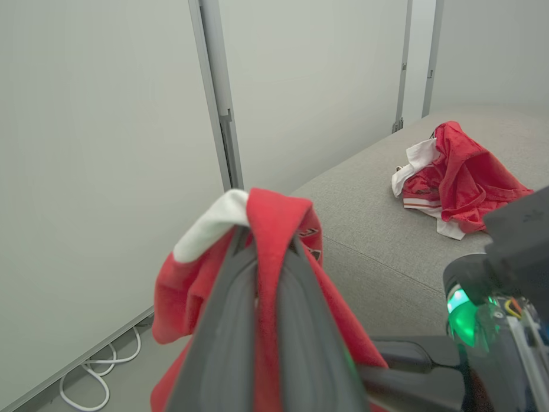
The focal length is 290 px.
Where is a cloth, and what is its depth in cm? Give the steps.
Pixel: (454, 183)
Edge pixels: (429, 214), (487, 150)
Size in the image = √((487 - 429)² + (214 - 150)²) = 86 px
Real size ≈ 12.7 cm
Depth = focal length × real size / size in the image = 290 × 12.7 / 86 = 42.8 cm
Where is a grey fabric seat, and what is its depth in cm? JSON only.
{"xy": [388, 254], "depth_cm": 43.7}
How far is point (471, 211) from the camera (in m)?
0.417
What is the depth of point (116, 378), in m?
0.653
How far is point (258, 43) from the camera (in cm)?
75.6
